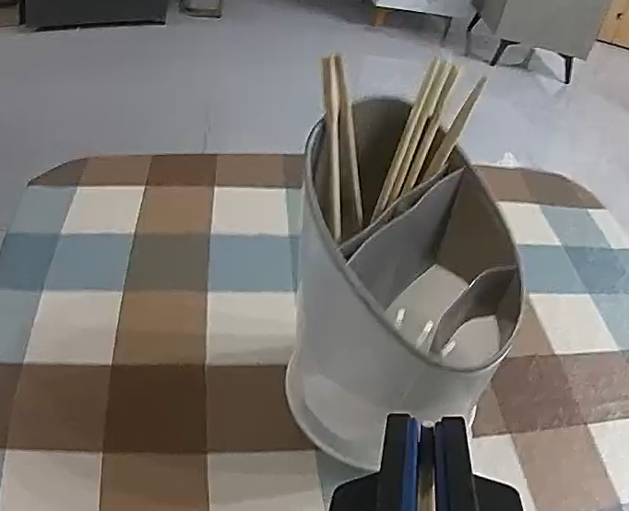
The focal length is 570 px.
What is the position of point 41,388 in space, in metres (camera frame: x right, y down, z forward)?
(-0.177, 0.079, 0.325)

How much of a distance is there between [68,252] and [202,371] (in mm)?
157

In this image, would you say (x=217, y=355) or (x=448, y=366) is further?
(x=217, y=355)

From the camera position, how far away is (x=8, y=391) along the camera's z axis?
0.320 m

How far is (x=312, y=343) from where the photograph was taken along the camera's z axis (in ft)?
0.891

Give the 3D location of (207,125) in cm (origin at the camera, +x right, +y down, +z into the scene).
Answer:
(-25.0, -29.5, 127.0)

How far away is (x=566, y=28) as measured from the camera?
169.7 cm

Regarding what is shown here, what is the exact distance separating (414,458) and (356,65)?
1.654 m

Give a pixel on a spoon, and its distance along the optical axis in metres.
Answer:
[474,299], 0.273 metres

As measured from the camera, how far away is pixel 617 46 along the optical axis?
247.5 cm

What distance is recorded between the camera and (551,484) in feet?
1.023

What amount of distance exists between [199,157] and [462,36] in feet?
5.863

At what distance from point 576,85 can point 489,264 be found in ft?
6.194

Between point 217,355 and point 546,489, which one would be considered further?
point 217,355

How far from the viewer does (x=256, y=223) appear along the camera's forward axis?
18.36 inches

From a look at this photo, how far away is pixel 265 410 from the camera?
336 mm

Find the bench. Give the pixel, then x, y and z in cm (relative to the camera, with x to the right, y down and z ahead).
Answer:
(100, 479), at (-12.5, 12.1, 28.8)

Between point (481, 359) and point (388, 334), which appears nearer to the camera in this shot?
point (388, 334)

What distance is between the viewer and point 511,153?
136.5 centimetres
